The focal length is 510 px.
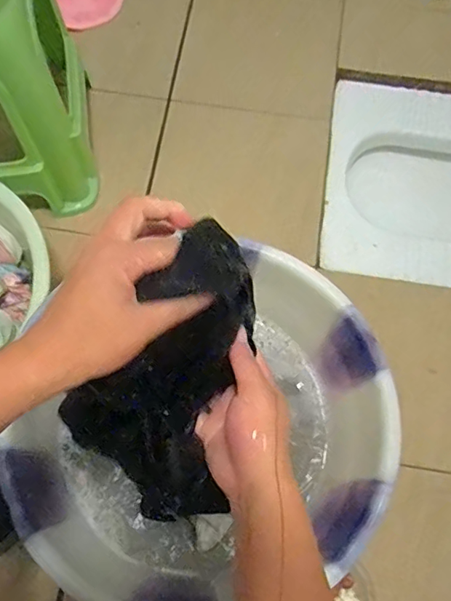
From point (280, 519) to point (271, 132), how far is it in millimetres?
774

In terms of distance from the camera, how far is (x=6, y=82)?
0.653 metres

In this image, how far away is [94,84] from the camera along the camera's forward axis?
3.036 feet

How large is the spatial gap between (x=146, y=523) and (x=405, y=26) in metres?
0.977

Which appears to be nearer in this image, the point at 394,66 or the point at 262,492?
the point at 262,492

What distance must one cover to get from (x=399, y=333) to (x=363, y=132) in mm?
385

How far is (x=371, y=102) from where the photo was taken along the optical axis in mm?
968

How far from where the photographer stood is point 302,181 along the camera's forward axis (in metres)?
0.902

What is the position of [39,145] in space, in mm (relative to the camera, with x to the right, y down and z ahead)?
(-270, -222, 746)

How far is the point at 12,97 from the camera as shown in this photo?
2.207 ft

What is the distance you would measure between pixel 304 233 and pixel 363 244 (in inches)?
3.91

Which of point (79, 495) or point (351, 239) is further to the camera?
point (351, 239)

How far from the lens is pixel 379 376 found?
61.2 cm

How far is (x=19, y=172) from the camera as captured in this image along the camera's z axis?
2.489ft

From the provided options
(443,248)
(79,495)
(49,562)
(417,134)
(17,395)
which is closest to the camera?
(17,395)

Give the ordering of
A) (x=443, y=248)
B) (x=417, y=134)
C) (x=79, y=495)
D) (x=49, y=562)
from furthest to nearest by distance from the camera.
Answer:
(x=417, y=134) > (x=443, y=248) > (x=79, y=495) > (x=49, y=562)

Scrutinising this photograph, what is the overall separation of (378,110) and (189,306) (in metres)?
0.803

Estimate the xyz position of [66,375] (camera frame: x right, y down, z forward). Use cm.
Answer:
(-8.7, 4.2, 27.2)

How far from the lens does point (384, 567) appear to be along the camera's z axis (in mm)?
672

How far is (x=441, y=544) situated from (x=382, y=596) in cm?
10.8

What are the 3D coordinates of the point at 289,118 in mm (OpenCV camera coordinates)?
(111, -318, 945)

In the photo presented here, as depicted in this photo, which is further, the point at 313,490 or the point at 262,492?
the point at 313,490

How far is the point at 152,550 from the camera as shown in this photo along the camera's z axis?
61.9 centimetres
